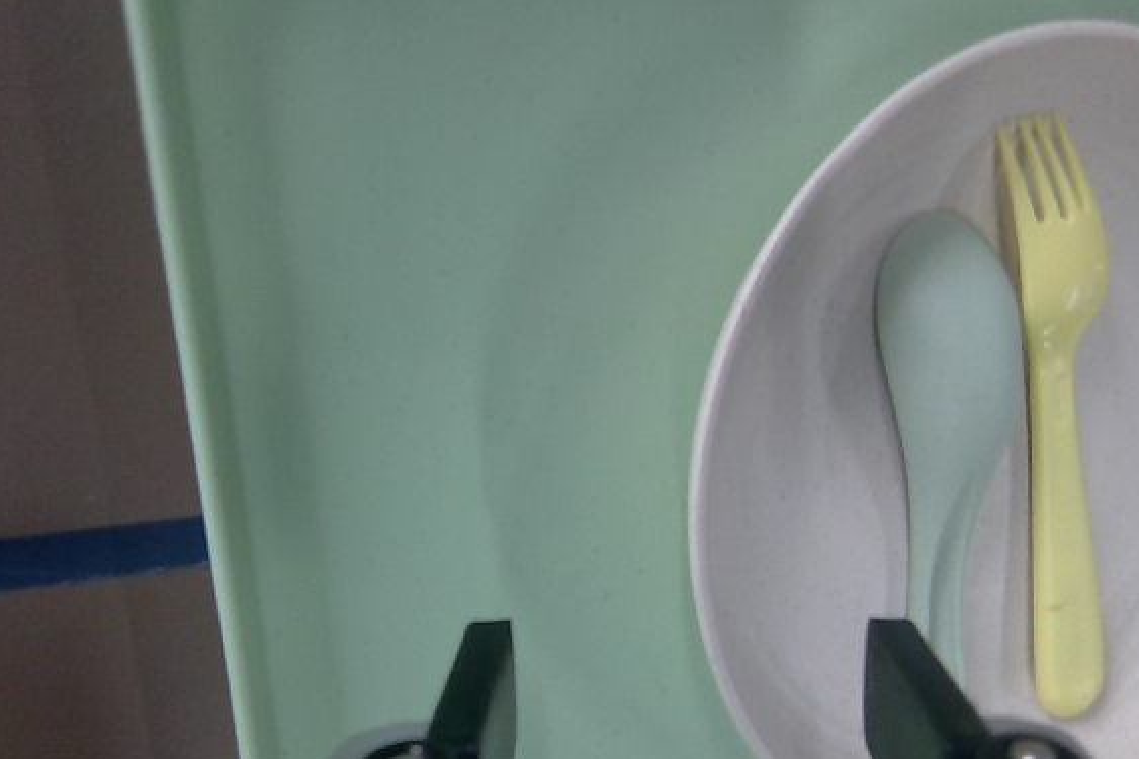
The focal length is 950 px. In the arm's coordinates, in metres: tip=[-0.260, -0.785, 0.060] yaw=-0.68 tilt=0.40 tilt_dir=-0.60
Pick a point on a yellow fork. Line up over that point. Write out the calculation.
Yellow fork: pixel (1055, 239)
Spot straight below the gripper: (581, 576)
Error right in the image ≈ 0.109 m
Error up in the image ≈ 0.072 m
Image right, in the arm's axes = (cos(yaw), sin(yaw)) = (cos(-0.68), sin(-0.68)) = (0.778, -0.629)
Image up, in the arm's axes = (-sin(yaw), cos(yaw)) = (0.629, 0.778)
Move = error right · image right + error up · image up = 0.109 · (0.778, -0.629) + 0.072 · (0.629, 0.778) = (0.130, -0.013) m
Goal = tip + move = (-0.260, -0.785) + (0.130, -0.013) = (-0.130, -0.798) m
Length of the move = √(0.130² + (-0.013)²) = 0.131 m
Lined up already (within 0.02 m)? 0.131 ≥ 0.02, so no
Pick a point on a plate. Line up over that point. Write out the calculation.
Plate: pixel (798, 517)
Spot straight below the gripper: (581, 576)
Error right in the image ≈ 0.053 m
Error up in the image ≈ 0.009 m
Image right, in the arm's axes = (cos(yaw), sin(yaw)) = (cos(-0.68), sin(-0.68)) = (0.778, -0.629)
Image up, in the arm's axes = (-sin(yaw), cos(yaw)) = (0.629, 0.778)
Move = error right · image right + error up · image up = 0.053 · (0.778, -0.629) + 0.009 · (0.629, 0.778) = (0.047, -0.026) m
Goal = tip + move = (-0.260, -0.785) + (0.047, -0.026) = (-0.213, -0.811) m
Length of the move = √(0.047² + (-0.026)²) = 0.054 m
Lined up already (within 0.02 m)? 0.054 ≥ 0.02, so no
